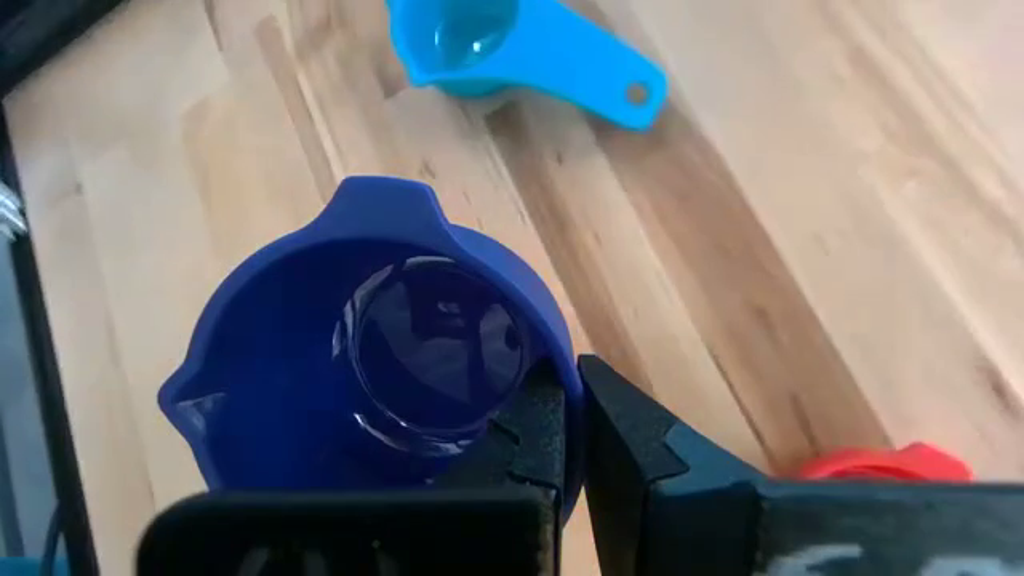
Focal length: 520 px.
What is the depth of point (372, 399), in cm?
13.4
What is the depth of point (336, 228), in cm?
9.4
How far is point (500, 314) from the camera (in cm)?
12.5
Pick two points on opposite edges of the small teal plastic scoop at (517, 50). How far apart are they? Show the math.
Actual size ~ 13.1 cm
Endpoints: (391, 26), (664, 78)
Apparent size = sqrt((664 - 391)**2 + (78 - 26)**2) = 278 px
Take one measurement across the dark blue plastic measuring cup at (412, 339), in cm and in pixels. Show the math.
Actual size ~ 7.2 cm
Endpoints: (195, 326), (572, 350)
Apparent size = sqrt((572 - 195)**2 + (350 - 326)**2) = 378 px
